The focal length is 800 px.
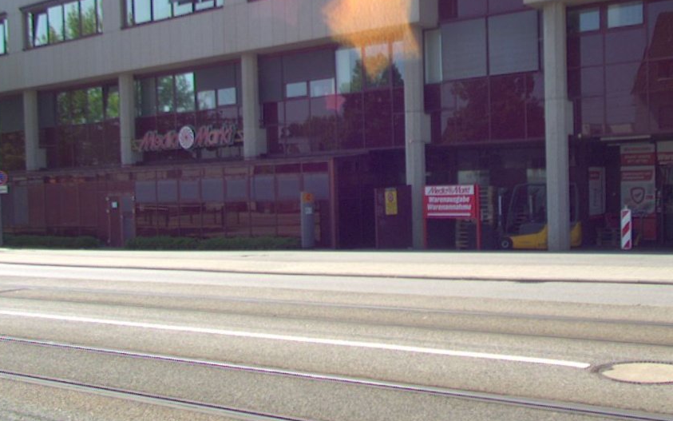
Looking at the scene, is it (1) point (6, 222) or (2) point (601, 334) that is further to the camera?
(1) point (6, 222)

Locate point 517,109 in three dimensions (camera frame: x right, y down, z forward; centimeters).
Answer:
(564, -304, 2434)

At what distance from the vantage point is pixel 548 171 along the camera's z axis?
26.7m

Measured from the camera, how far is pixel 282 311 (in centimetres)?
987

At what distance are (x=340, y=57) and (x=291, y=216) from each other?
5.96 meters

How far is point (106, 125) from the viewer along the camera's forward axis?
37.2 metres

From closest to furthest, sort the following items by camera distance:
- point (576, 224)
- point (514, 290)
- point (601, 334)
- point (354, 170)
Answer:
point (601, 334)
point (514, 290)
point (576, 224)
point (354, 170)

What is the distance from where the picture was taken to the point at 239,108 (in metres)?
31.8

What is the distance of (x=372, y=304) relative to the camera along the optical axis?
10.2m

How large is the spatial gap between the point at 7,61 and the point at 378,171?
21.6 m

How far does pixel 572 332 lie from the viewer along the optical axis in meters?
7.49

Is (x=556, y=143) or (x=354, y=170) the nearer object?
(x=556, y=143)

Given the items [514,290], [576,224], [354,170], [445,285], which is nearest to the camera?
[514,290]

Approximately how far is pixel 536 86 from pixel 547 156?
352 cm

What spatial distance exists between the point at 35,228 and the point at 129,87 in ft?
25.4

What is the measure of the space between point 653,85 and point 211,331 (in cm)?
1733

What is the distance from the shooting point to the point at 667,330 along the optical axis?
7.40 m

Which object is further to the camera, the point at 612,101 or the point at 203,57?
the point at 203,57

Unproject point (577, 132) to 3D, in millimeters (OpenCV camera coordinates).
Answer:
(7144, -2240, 23131)

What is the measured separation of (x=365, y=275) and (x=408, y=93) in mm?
11101

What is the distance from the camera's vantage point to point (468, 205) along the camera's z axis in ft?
79.1

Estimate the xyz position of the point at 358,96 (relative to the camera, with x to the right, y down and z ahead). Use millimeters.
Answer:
(839, -3919, 28056)

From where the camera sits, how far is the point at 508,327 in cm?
788
